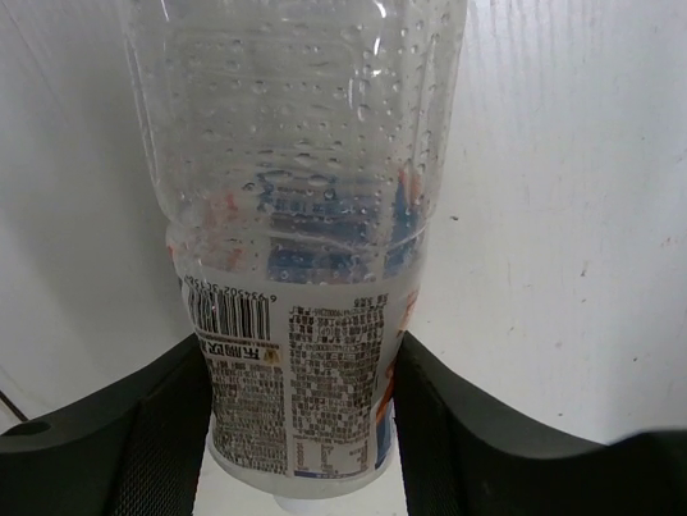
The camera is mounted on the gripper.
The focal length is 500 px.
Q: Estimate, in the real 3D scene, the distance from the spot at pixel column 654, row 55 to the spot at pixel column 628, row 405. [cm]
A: about 16.3 cm
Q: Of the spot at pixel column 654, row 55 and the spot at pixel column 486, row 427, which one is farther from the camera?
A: the spot at pixel column 654, row 55
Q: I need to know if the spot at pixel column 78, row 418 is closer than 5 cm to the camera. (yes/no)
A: no
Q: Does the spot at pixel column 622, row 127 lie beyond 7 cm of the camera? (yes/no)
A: yes
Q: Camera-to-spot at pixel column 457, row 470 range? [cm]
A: about 7.3 cm
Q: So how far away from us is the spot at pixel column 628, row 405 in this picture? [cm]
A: about 23.9 cm
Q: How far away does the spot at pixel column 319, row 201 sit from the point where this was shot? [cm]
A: about 11.7 cm
